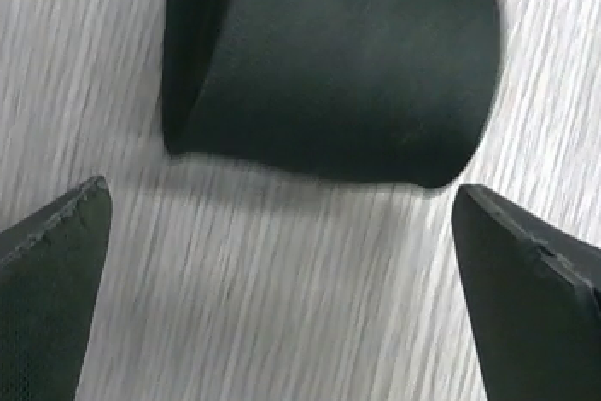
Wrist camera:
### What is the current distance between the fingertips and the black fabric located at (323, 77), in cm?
The black fabric located at (323, 77) sits 4.1 centimetres from the gripper's fingertips.

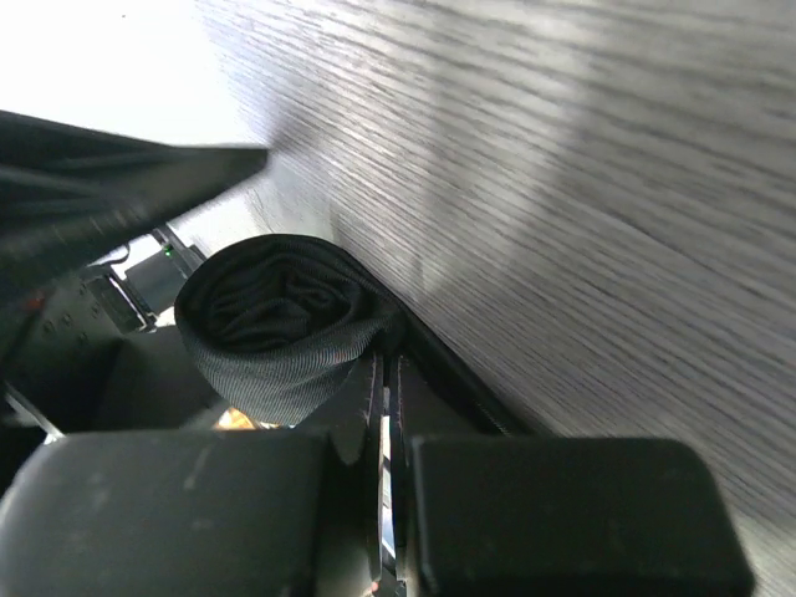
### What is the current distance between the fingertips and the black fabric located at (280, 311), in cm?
The black fabric located at (280, 311) sits 3.6 centimetres from the gripper's fingertips.

